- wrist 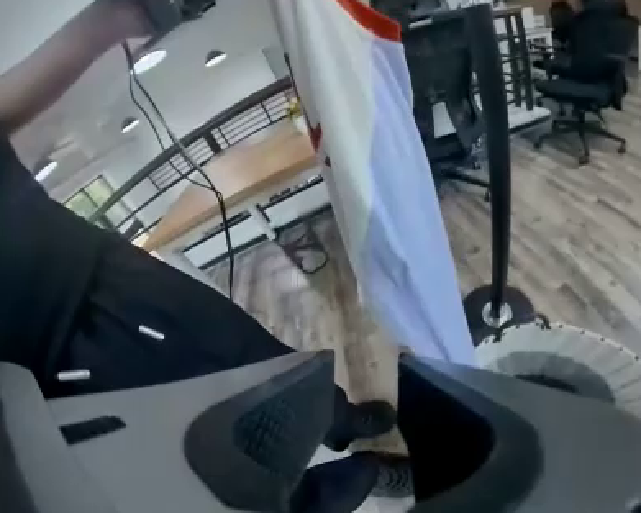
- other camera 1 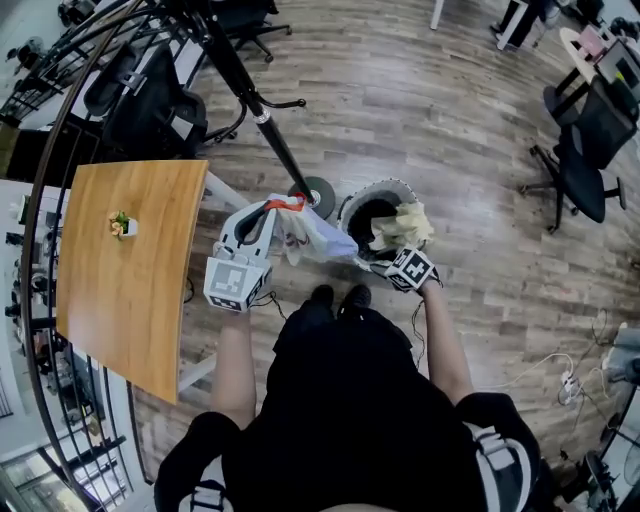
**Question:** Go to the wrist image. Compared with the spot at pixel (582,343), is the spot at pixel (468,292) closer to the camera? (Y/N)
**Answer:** N.

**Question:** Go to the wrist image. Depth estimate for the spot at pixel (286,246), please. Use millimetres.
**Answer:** Looks like 1447 millimeters.

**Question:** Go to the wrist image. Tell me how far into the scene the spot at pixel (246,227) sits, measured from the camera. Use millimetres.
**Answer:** Close to 2106 millimeters.

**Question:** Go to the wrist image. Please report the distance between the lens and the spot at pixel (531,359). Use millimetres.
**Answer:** 471 millimeters, roughly.

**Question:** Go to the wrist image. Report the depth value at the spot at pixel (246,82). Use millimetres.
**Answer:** I'd estimate 5435 millimeters.

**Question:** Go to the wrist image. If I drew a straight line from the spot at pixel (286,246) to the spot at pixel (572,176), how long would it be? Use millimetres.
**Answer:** Approximately 1794 millimeters.

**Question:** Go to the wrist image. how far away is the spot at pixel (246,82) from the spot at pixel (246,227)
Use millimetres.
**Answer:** Looks like 5437 millimeters.

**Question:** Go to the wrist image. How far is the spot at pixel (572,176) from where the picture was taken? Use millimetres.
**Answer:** Maybe 956 millimeters.

